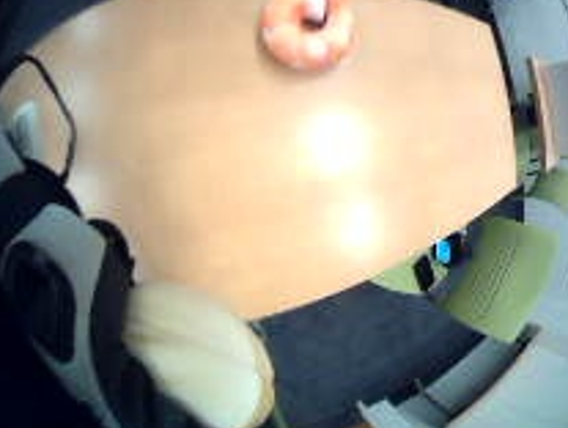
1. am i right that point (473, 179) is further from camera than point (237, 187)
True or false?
true
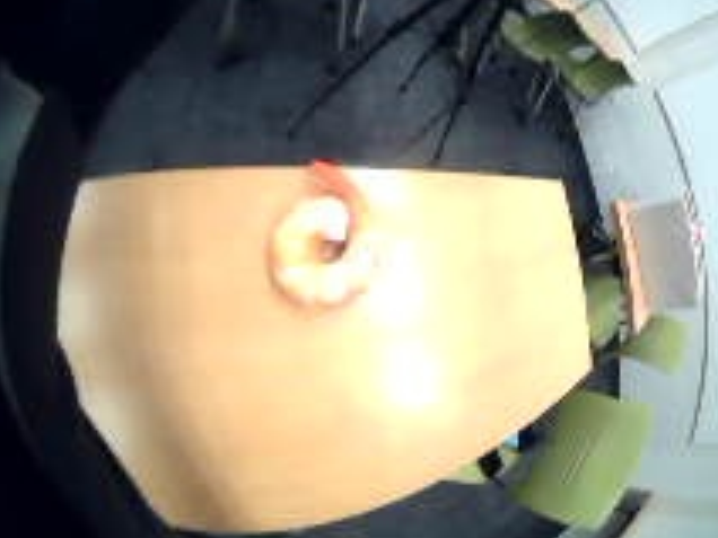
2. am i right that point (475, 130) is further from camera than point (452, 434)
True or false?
true
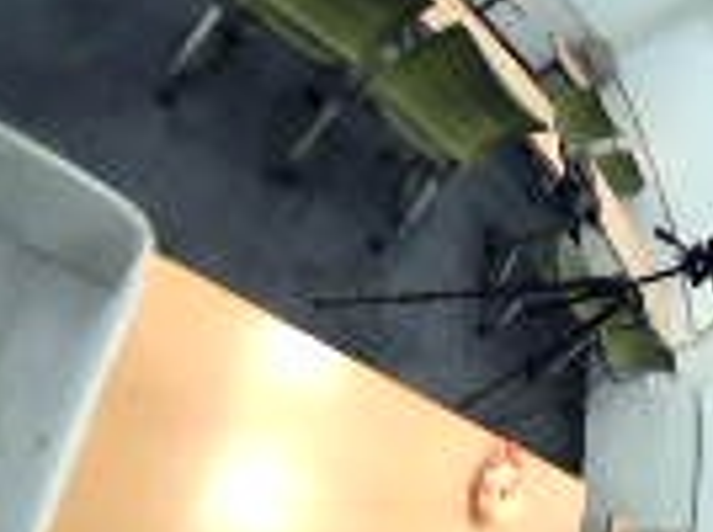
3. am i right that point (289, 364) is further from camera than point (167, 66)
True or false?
false
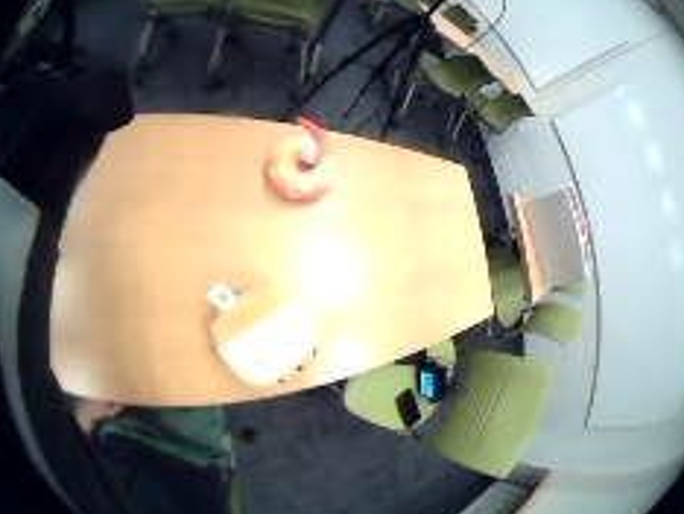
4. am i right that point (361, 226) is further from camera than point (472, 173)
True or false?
false
